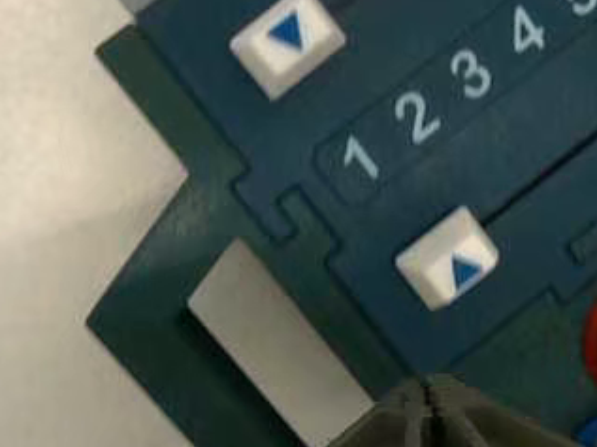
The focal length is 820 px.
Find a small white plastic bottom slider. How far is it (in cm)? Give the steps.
Location: (449, 257)
Edges: (413, 288), (485, 231)
Apparent span = sqrt((485 - 413)^2 + (288 - 231)^2) = 92 px
Physical span ≈ 1.9 cm
Depth = focal length * physical span / apparent span = 820 * 1.9 / 92 = 16.9 cm
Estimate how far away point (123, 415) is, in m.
0.263
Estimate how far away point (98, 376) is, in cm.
25.9
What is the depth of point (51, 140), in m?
0.243
